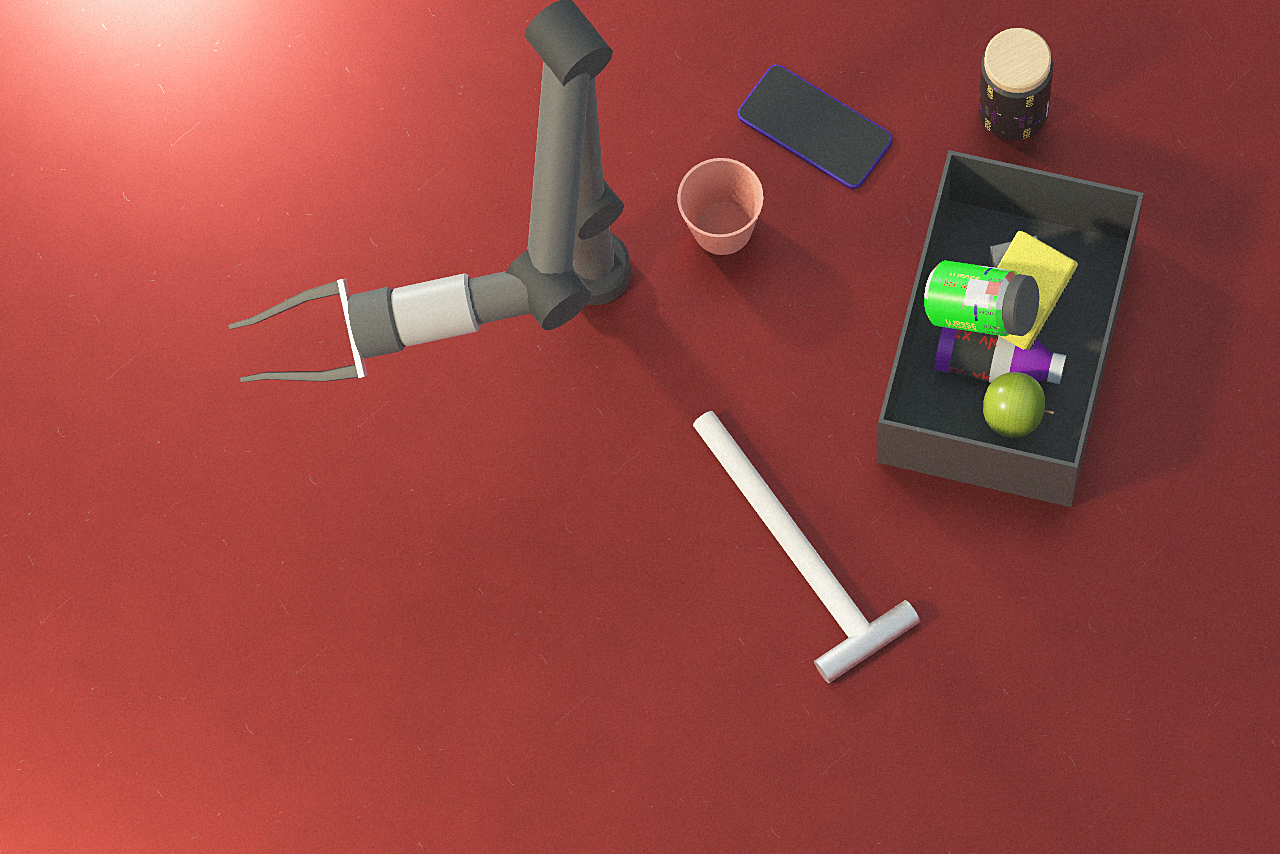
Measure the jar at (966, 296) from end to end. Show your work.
Actual size ≈ 11.3 cm
Edge pixels: (925, 291), (1038, 307)
Size in pixels = √((1038 - 925)² + (307 - 291)²) = 114 px
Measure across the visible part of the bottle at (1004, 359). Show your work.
Actual size ≈ 12.8 cm
Edge pixels: (937, 350), (1063, 367)
Size in pixels = √((1063 - 937)² + (367 - 350)²) = 127 px
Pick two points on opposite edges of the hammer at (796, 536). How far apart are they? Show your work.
Actual size ≈ 29.0 cm
Edge pixels: (719, 420), (874, 652)
Size in pixels = √((874 - 719)² + (652 - 420)²) = 279 px
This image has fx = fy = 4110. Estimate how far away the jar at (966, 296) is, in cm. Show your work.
Distance from the camera = focal length · actual size / size in pixels = 4110 · 11.3 / 114 = 407.4 cm
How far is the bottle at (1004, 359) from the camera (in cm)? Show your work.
Distance from the camera = focal length · actual size / size in pixels = 4110 · 12.8 / 127 = 414.2 cm
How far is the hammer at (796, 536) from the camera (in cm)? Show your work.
Distance from the camera = focal length · actual size / size in pixels = 4110 · 29.0 / 279 = 427.2 cm
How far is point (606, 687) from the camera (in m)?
4.089
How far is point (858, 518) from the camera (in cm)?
413.6
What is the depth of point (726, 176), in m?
4.214
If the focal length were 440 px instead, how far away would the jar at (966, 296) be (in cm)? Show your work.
Distance from the camera = focal length · actual size / size in pixels = 440 · 11.3 / 114 = 43.6 cm
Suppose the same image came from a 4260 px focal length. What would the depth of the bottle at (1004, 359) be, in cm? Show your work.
Distance from the camera = focal length · actual size / size in pixels = 4260 · 12.8 / 127 = 429.4 cm
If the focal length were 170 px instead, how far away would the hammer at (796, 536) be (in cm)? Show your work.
Distance from the camera = focal length · actual size / size in pixels = 170 · 29.0 / 279 = 17.7 cm
